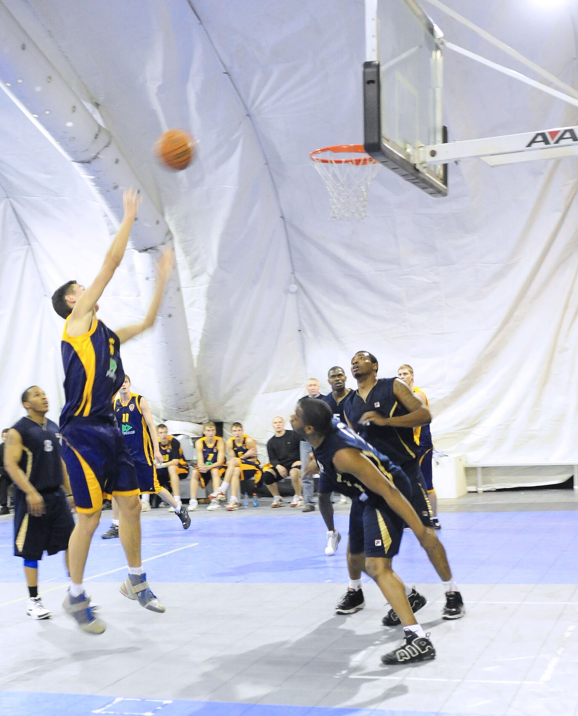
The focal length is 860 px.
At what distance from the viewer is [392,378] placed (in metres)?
5.47

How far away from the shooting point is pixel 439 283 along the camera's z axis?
43.6 feet

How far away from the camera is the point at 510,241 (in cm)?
1280

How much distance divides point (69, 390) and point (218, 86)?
8.75m

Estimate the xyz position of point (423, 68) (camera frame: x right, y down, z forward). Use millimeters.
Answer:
(1396, -3016, 8934)

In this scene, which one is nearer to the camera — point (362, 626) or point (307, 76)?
point (362, 626)

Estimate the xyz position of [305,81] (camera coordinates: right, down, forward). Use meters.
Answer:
(0.24, -4.00, 12.38)

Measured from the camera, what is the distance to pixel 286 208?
45.4ft

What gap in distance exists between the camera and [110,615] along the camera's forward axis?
19.4ft

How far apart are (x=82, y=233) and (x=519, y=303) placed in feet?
24.2

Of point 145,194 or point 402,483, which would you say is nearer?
point 402,483

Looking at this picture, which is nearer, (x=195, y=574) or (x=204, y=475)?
(x=195, y=574)

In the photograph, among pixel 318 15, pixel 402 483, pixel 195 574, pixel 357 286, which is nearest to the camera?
pixel 402 483

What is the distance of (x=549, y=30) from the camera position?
11.5m

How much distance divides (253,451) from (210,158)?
15.0ft

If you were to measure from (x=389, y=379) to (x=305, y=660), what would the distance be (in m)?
1.88

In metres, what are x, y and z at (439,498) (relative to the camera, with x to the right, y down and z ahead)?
(2.22, 2.06, 12.74)

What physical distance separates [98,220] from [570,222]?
7532 mm

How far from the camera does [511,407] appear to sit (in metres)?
13.1

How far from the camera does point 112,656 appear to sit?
16.1ft

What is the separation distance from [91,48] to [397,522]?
9884 millimetres

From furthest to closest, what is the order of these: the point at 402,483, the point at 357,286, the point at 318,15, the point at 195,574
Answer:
the point at 357,286, the point at 318,15, the point at 195,574, the point at 402,483

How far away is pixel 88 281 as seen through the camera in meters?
15.2
